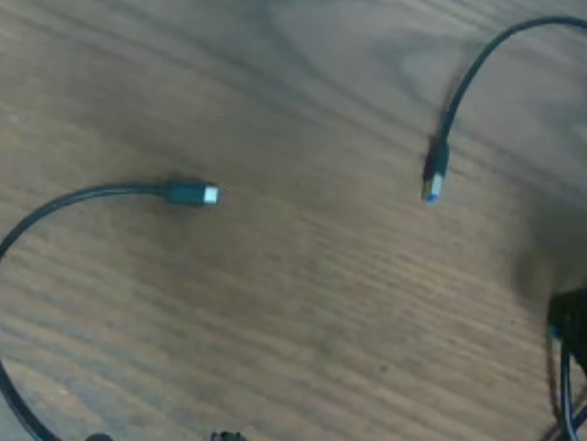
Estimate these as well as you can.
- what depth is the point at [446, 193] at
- 42 centimetres.
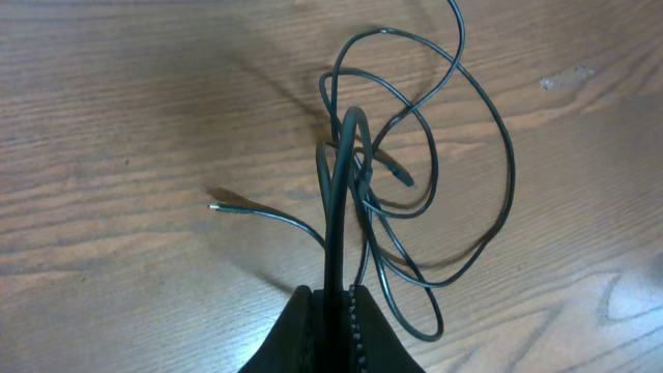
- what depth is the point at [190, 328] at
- 26 centimetres.
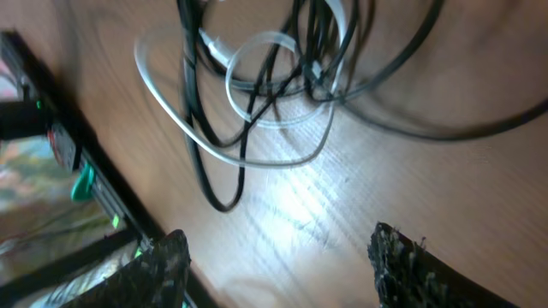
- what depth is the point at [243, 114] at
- 25 centimetres.
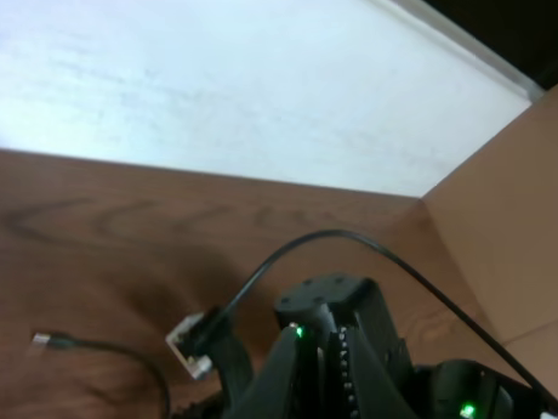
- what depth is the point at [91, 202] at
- 53 centimetres.
